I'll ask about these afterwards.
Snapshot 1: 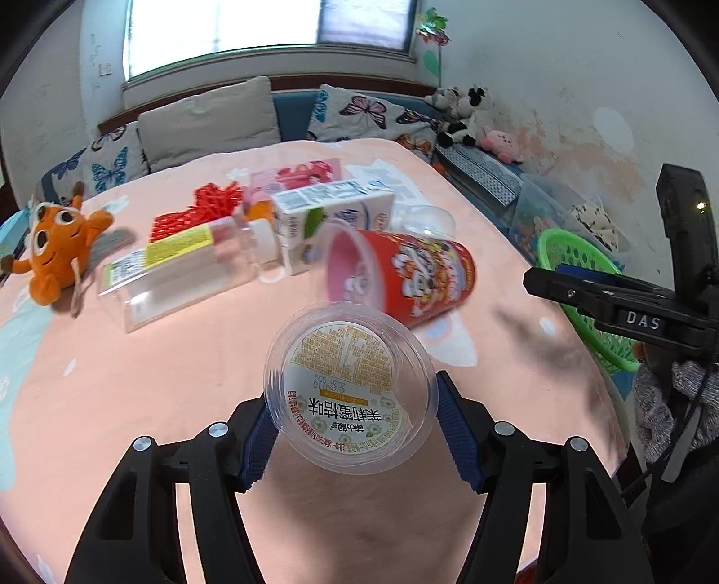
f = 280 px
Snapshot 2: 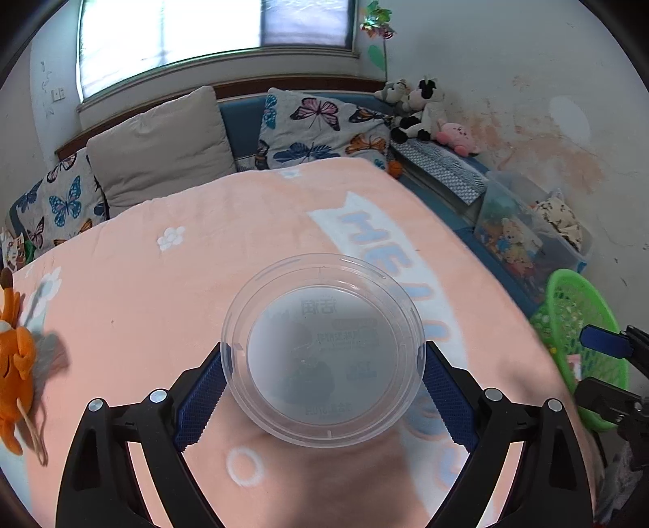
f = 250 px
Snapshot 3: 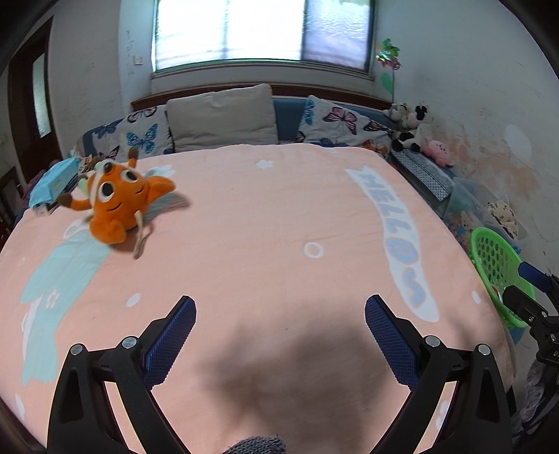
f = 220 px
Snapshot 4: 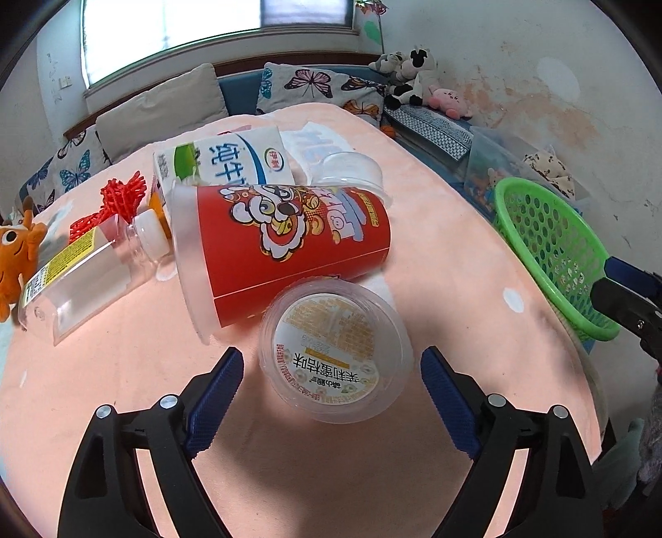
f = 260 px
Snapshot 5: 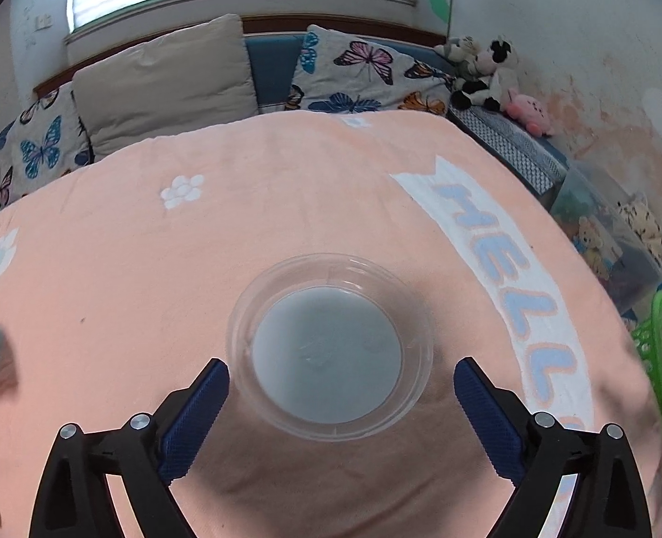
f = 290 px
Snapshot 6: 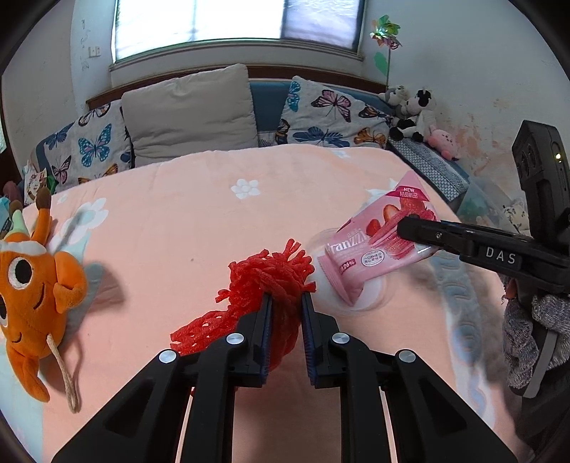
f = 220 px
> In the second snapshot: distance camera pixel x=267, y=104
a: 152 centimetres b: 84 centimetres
b
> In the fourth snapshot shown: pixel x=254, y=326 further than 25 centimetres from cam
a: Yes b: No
b
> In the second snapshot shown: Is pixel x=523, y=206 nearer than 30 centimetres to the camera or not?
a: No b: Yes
a
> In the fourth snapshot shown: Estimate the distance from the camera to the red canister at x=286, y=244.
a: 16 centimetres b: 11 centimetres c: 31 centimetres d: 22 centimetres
b
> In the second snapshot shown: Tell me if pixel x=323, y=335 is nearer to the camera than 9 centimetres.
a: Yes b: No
b
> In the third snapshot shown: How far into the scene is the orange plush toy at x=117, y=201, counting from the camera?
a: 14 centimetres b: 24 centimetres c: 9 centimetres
b
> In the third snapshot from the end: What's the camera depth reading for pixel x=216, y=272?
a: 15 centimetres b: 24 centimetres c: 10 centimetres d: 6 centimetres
c
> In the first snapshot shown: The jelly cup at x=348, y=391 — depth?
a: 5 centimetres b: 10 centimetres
b
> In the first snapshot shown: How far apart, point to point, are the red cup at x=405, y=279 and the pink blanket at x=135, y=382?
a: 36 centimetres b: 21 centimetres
b
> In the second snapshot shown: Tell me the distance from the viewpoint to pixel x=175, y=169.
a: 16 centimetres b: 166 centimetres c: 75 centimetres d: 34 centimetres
c
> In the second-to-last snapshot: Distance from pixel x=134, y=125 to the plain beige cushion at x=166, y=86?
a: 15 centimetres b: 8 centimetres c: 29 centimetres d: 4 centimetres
a
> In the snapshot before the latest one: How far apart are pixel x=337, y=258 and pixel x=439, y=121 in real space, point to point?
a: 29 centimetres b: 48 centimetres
a
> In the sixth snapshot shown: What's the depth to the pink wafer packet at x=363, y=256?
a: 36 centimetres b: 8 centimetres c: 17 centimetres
c
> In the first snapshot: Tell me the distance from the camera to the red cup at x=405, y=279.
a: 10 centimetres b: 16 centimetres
b
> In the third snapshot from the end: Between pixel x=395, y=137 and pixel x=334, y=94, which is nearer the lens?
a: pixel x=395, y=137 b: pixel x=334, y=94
b
